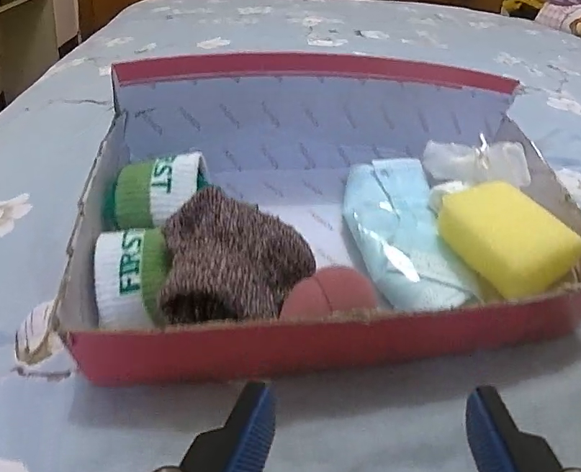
Which has the larger distance to the camera, point [243, 365] or point [465, 30]?
point [465, 30]
Need the farther of point [63, 19] and point [374, 303] from the camera.
point [63, 19]
Estimate the camera's range to point [559, 306]. (in inches) A rough figure will do.
7
Is point [37, 382] less than 3 in from the camera? True or false?
False
